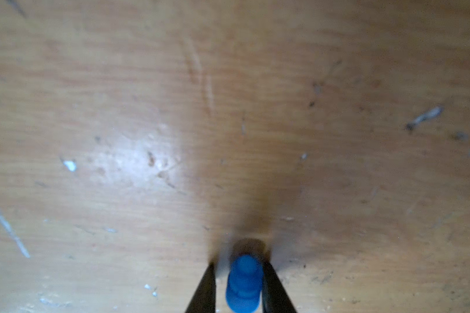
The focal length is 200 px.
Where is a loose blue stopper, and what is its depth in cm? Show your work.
Location: (243, 288)
Edge pixels: (227, 281), (262, 286)
Size in pixels = √((262 - 227)² + (286 - 281)²) = 35 px
Real size ≈ 1.4 cm
Depth = focal length × real size / size in pixels = 200 × 1.4 / 35 = 8.0 cm
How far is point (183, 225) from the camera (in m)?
0.072
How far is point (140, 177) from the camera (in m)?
0.062
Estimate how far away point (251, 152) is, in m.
0.057
